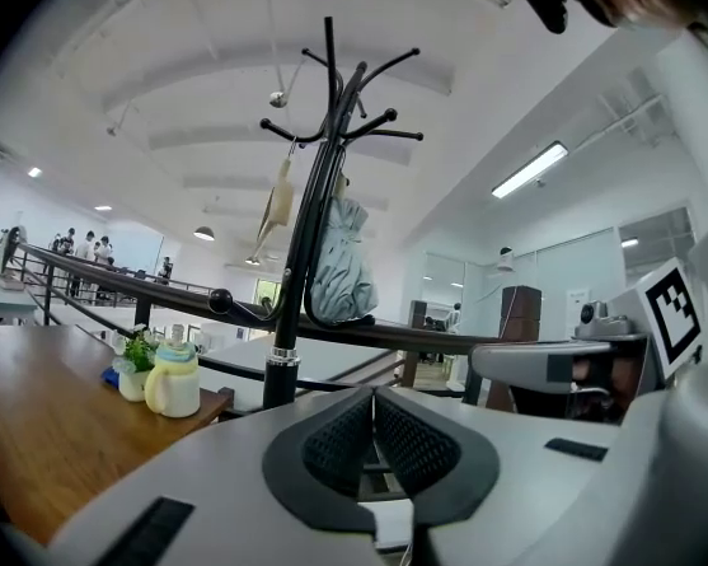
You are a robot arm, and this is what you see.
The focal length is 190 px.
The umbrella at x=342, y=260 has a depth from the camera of 279 mm.
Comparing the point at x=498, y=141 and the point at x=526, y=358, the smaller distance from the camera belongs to the point at x=526, y=358.
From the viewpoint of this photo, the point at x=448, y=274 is 3529 mm away.
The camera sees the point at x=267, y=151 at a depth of 3075 mm.
